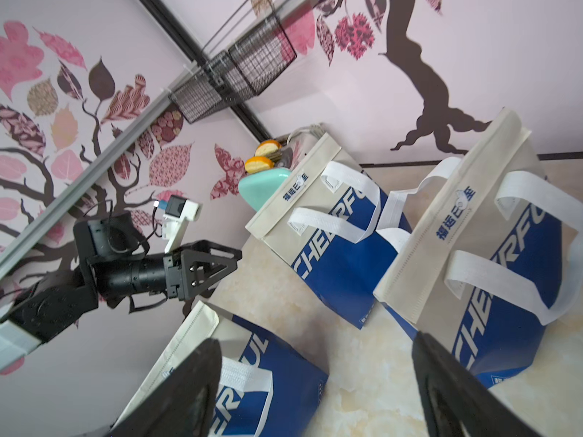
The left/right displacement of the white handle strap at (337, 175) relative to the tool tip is thirty millimetres right.
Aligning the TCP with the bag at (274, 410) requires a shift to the left.
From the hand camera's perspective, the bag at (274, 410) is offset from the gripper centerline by two hundred eighty-nine millimetres down.
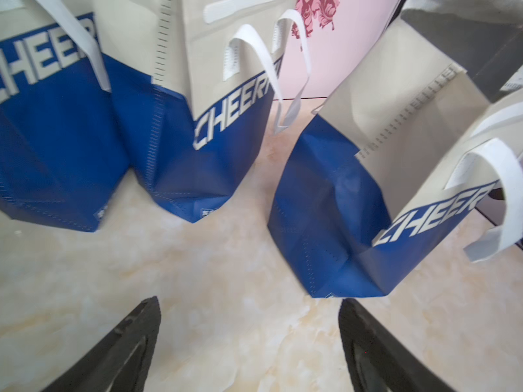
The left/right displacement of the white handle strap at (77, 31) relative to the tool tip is one hundred forty-six millimetres left.
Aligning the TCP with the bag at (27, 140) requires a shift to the left.
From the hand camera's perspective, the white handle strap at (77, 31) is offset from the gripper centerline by one hundred sixteen millimetres up.
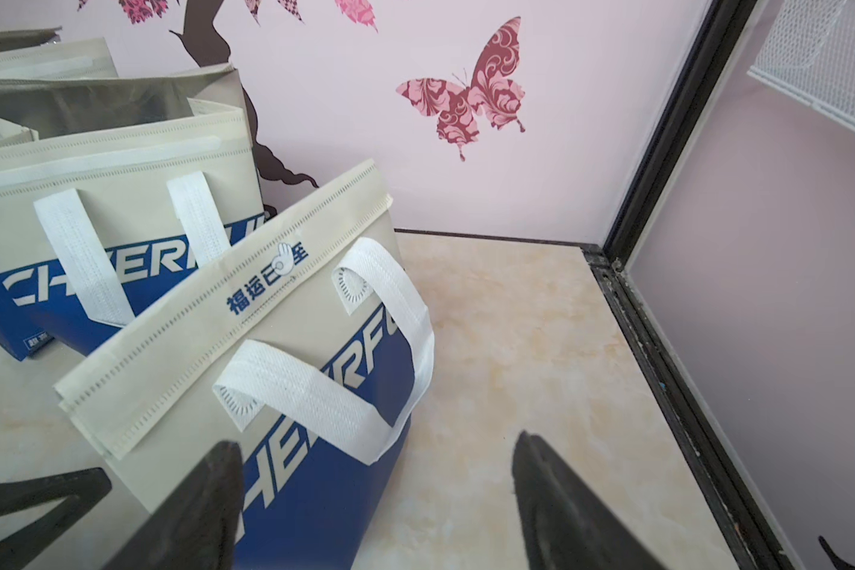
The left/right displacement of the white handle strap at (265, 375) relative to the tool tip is fifty-six millimetres left.
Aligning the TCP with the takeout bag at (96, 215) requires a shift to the left.
